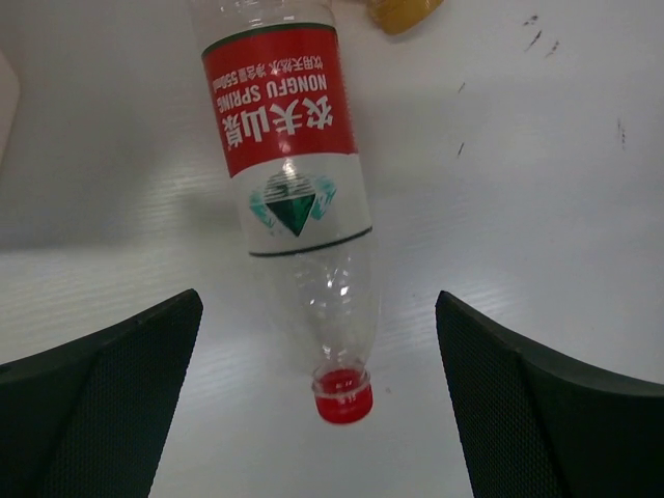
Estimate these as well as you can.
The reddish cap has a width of 3.1 cm.
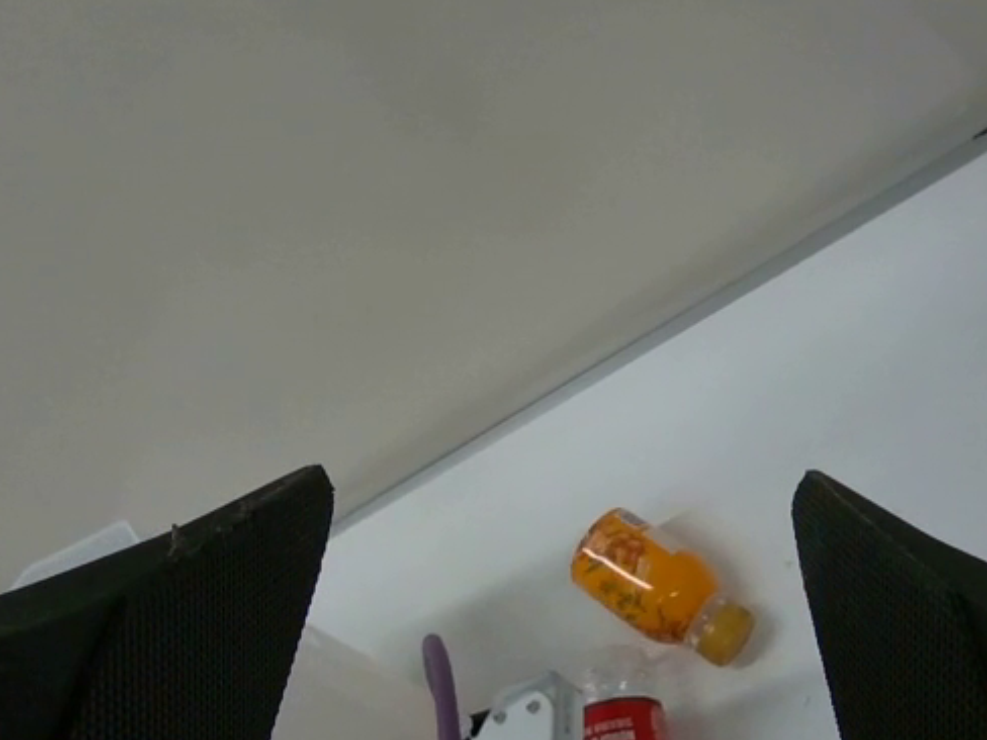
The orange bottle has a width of 5.9 cm.
